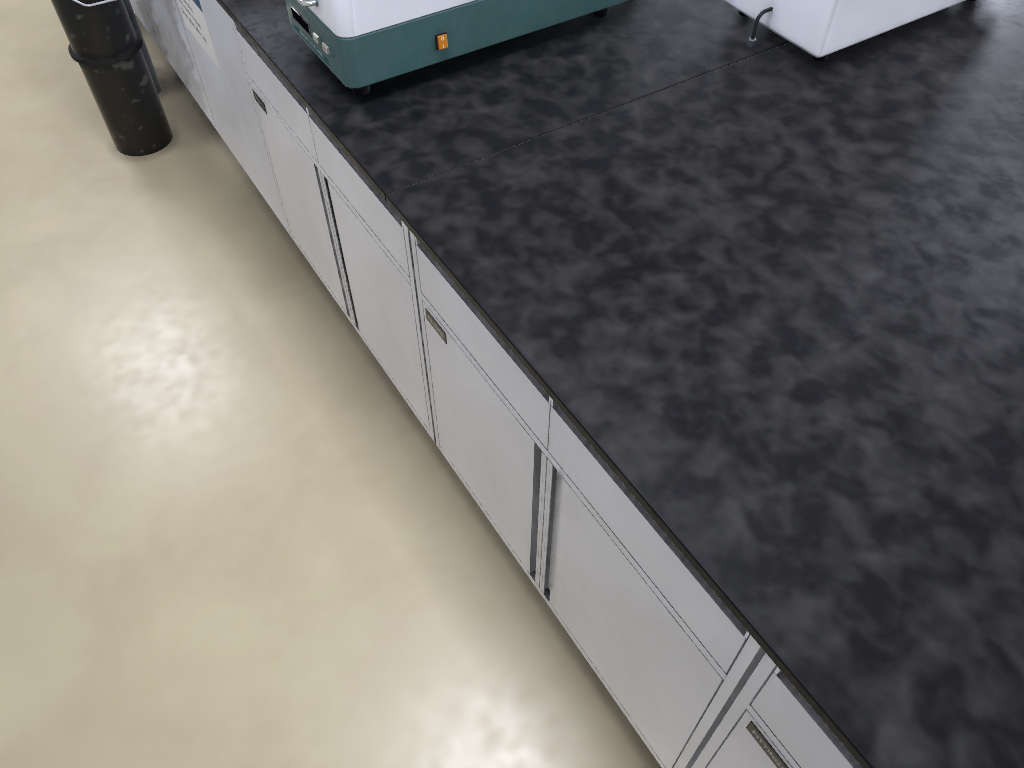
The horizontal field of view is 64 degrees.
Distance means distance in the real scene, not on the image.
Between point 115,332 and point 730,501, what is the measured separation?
1965 mm

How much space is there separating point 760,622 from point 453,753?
3.090ft

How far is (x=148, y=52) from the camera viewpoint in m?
3.043

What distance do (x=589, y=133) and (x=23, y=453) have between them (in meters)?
1.637

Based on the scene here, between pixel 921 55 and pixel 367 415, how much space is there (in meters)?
1.522

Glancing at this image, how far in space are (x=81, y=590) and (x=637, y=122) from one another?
1579mm

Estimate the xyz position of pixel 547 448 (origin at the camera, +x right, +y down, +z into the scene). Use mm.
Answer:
(57, 104, 1321)

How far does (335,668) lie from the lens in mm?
1743

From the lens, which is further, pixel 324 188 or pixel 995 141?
pixel 324 188

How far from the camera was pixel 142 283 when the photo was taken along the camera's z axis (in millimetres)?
2479

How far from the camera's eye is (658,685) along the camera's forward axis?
4.404 feet

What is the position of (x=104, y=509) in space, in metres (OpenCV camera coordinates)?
(-0.990, 0.305, 1.986)

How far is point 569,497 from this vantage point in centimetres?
132.7

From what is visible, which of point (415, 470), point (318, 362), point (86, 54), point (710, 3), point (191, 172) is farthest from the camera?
point (191, 172)

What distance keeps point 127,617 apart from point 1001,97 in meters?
2.114

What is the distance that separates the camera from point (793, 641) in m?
0.909

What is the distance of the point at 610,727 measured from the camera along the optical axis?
1.667 meters

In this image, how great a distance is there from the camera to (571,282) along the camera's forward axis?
4.157ft

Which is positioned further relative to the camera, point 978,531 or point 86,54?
point 86,54

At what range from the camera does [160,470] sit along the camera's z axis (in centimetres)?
205.7

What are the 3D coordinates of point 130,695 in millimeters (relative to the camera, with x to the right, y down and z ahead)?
(-797, 650, 1707)

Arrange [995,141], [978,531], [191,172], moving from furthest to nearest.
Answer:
[191,172], [995,141], [978,531]

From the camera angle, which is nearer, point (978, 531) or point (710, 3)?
point (978, 531)
